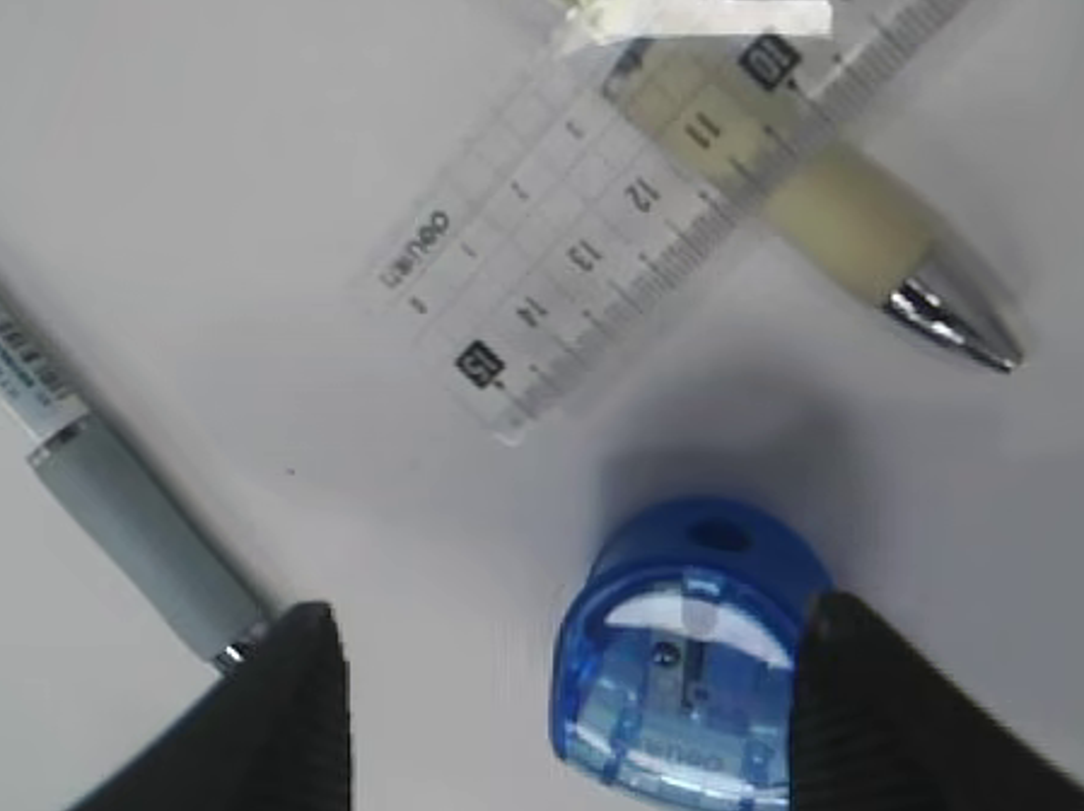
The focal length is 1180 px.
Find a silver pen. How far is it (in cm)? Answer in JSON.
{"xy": [88, 467], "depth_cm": 17.5}
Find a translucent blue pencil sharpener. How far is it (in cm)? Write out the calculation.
Location: (677, 645)
Opposite edges: (657, 802), (715, 501)
Apparent size = √((715 − 657)² + (802 − 501)²) = 307 px
Actual size ≈ 4.1 cm
Distance = focal length × actual size / apparent size = 1180 × 4.1 / 307 = 15.8 cm
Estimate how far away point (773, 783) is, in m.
0.15
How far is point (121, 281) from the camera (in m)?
0.17
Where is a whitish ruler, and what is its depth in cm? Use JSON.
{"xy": [558, 230], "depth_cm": 13.8}
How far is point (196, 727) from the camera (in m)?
0.09
